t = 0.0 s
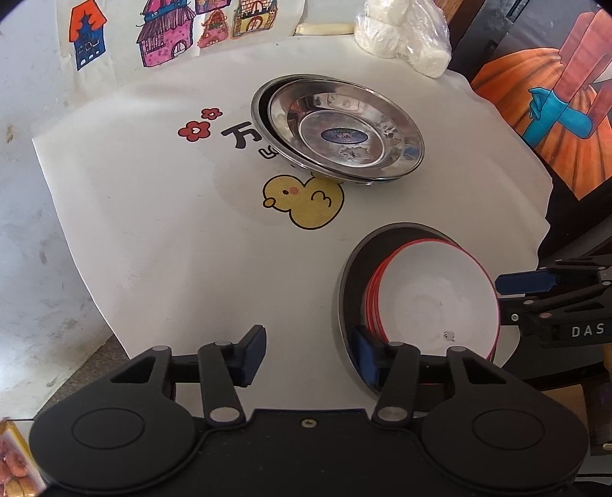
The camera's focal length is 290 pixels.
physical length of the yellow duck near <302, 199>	7 centimeters.
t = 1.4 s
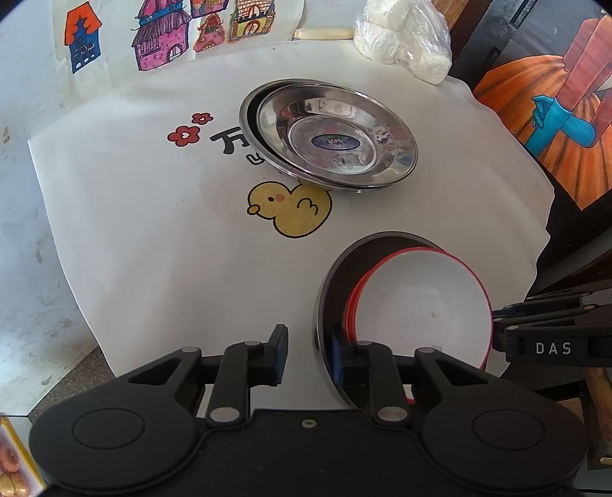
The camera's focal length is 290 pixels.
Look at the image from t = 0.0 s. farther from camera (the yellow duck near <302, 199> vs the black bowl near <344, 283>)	The yellow duck.
